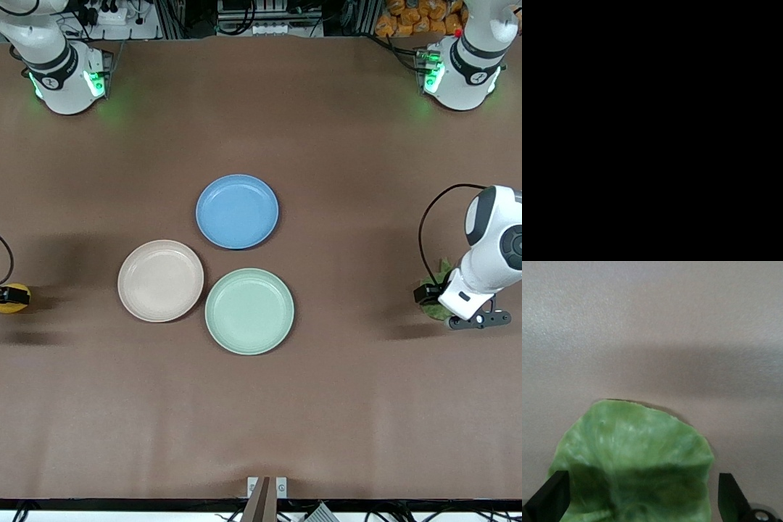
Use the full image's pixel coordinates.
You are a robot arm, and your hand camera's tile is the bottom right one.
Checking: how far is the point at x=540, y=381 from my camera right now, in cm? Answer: Maybe 14.9 centimetres.
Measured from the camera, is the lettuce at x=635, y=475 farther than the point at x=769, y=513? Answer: yep
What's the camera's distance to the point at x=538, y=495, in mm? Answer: Estimated at 122 millimetres.
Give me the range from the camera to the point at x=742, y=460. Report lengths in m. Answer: Roughly 0.154 metres from the viewpoint.
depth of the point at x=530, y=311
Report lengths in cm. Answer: The camera is 14.3 centimetres from the point at x=530, y=311.
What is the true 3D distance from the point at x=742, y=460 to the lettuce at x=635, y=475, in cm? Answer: That's roughly 6.6 centimetres.
